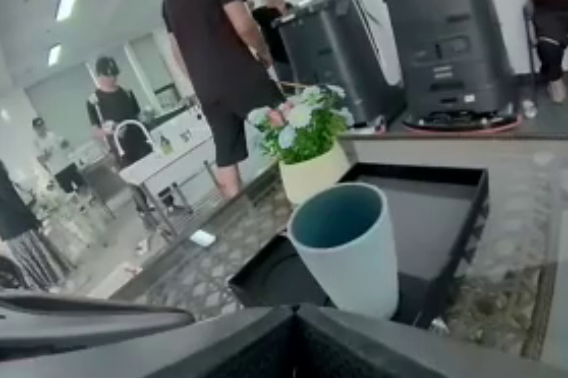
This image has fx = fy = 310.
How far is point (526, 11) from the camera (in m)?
1.555
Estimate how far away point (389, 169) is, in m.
0.487
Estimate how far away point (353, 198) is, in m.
0.255
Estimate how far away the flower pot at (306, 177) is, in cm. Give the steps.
Physical size: about 12.0 cm
Edges: (282, 187), (344, 157)
Size in pixels = sqrt((344 - 282)^2 + (187 - 157)^2) = 69 px
Depth = focal length * physical size / size in pixels = 310 * 12.0 / 69 = 53.9 cm
